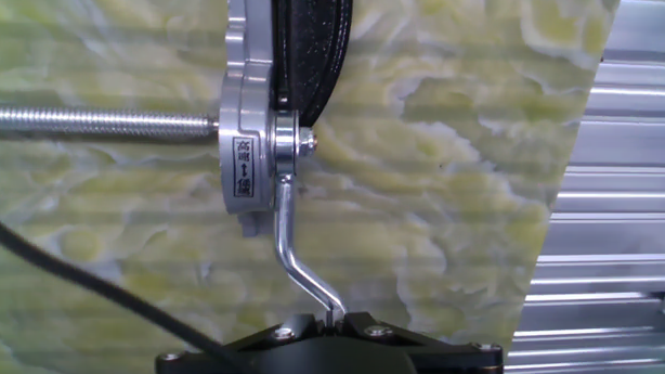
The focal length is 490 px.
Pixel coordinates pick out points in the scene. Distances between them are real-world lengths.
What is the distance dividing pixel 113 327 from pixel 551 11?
0.37 m

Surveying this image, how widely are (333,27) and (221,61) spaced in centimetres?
6.9

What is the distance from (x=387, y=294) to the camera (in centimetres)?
37.9

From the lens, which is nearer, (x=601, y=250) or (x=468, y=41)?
(x=468, y=41)

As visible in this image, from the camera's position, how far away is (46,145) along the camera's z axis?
0.980 ft

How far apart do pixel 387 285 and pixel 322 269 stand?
0.175 ft

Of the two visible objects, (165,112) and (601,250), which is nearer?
(165,112)

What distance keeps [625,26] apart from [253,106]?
240 mm

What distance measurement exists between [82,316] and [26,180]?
110mm

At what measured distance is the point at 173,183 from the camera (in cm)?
31.8

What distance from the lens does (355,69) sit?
296 mm

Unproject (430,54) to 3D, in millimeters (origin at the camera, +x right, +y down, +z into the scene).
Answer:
(60, -80, 297)

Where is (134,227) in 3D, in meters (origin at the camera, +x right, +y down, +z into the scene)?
(-0.132, 0.027, 0.330)

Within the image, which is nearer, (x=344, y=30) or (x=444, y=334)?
(x=344, y=30)

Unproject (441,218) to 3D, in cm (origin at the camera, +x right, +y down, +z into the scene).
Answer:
(7.9, 2.3, 35.2)

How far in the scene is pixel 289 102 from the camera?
27.7cm

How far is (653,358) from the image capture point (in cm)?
45.0

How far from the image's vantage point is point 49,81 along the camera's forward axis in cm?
28.2

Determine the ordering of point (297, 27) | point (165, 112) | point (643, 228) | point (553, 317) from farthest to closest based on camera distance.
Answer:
point (553, 317) → point (643, 228) → point (165, 112) → point (297, 27)

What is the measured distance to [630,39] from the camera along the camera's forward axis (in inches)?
12.07

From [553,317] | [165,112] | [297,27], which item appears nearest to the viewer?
[297,27]

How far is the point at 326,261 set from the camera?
0.36m

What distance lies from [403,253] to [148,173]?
18.5 centimetres
